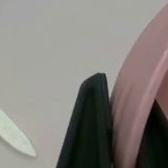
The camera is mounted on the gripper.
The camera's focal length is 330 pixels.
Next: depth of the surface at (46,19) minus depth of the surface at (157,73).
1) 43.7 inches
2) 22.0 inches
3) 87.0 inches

2) 22.0 inches

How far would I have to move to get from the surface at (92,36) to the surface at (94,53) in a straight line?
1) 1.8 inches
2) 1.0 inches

1) 1.8 inches

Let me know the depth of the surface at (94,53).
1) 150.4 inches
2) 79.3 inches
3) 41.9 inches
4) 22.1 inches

4) 22.1 inches

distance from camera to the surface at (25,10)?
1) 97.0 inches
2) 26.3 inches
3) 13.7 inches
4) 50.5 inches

2) 26.3 inches

